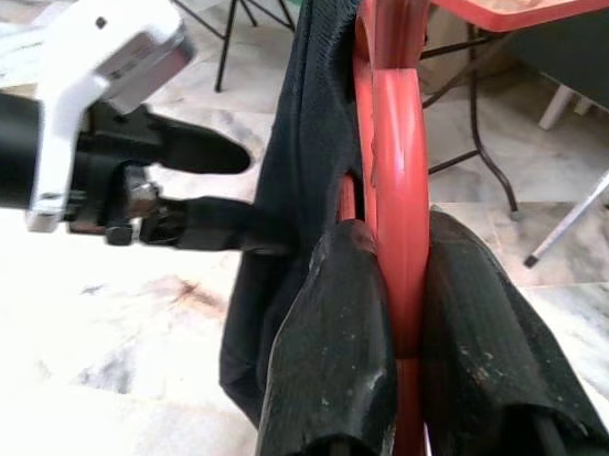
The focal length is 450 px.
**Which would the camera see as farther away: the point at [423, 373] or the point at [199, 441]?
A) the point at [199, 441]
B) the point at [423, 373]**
A

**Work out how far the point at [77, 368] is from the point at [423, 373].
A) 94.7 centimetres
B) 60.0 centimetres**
A

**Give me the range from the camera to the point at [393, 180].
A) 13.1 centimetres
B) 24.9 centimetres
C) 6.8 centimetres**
C

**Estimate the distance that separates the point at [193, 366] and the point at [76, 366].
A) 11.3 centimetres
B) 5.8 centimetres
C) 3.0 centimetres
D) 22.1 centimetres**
D

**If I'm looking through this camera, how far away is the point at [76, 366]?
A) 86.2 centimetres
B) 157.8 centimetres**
A

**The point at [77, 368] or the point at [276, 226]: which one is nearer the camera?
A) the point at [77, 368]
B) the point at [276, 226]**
B

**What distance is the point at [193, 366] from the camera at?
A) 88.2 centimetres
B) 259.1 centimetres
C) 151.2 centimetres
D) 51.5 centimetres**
A

